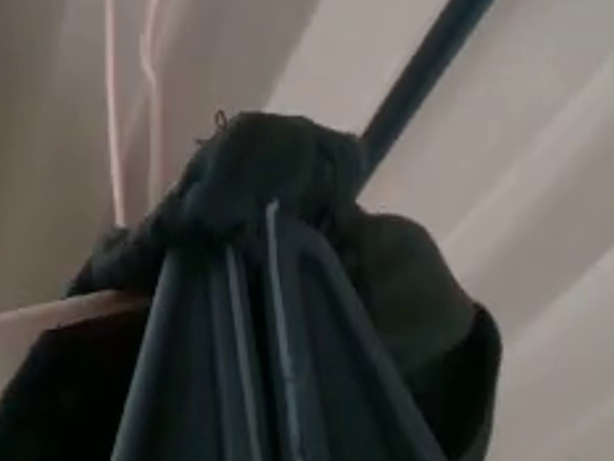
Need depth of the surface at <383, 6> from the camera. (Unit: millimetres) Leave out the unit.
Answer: 745
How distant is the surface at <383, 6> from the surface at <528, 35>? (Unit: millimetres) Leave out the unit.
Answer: 142
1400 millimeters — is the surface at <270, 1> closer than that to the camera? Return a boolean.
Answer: True
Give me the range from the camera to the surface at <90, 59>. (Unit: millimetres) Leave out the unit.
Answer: 816
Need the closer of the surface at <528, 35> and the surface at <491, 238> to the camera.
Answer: surface at <528, 35>
